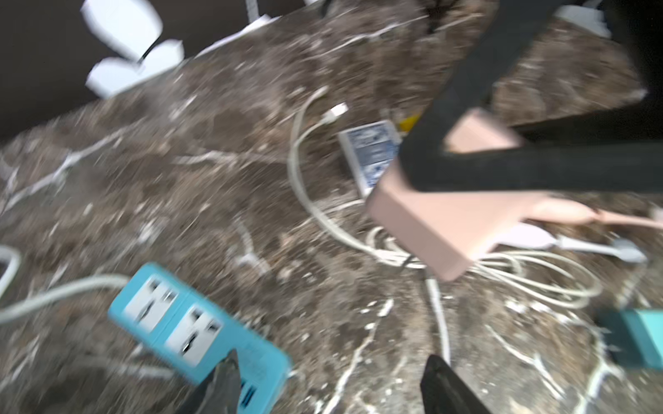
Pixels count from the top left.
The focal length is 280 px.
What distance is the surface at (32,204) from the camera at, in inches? roughly 13 in
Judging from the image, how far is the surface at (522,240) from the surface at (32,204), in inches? roughly 21 in
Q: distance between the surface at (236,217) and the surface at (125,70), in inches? roughly 13 in
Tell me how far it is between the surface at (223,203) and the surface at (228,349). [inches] roughly 6 in
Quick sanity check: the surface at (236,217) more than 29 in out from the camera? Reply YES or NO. NO
